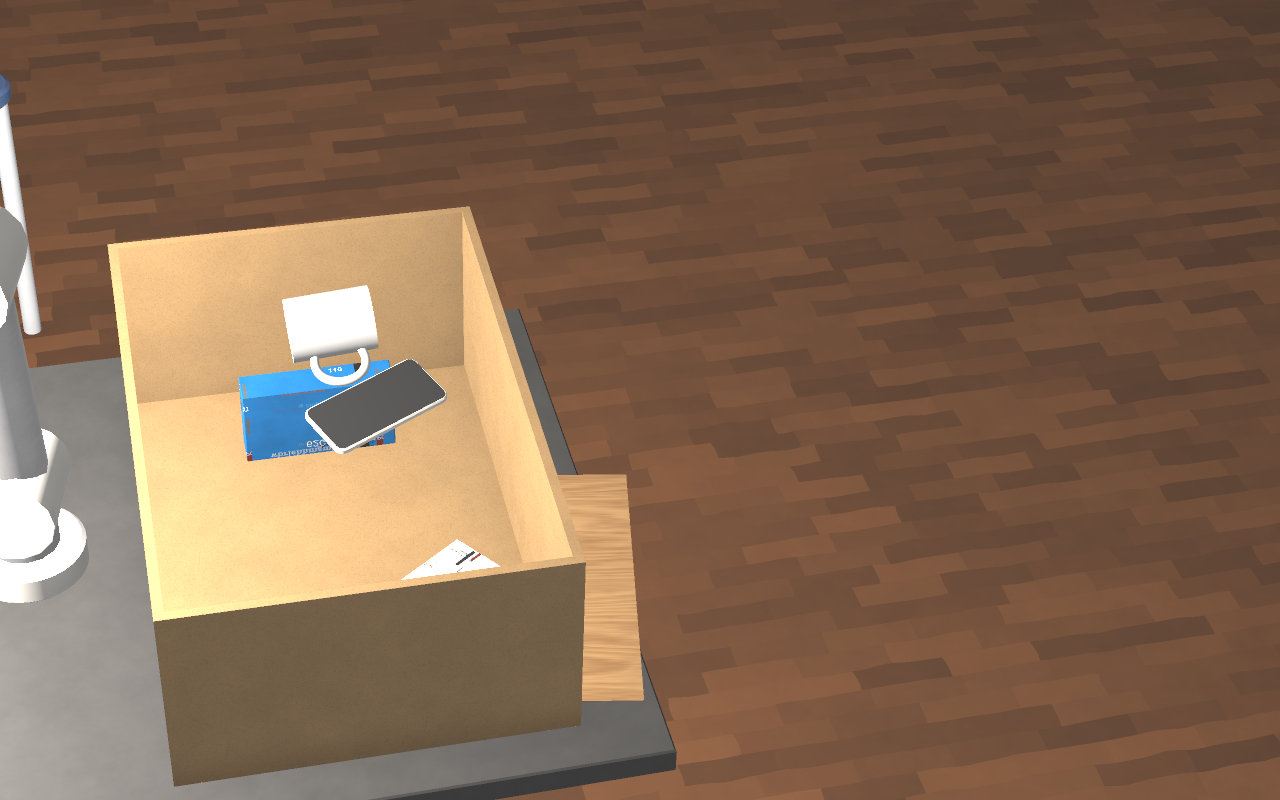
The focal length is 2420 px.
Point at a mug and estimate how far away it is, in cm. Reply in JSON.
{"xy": [332, 329], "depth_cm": 263.3}
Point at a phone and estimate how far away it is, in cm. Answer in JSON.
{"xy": [375, 406], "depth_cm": 262.4}
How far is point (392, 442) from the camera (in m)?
2.723
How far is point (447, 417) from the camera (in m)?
2.763
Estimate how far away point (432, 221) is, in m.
2.702
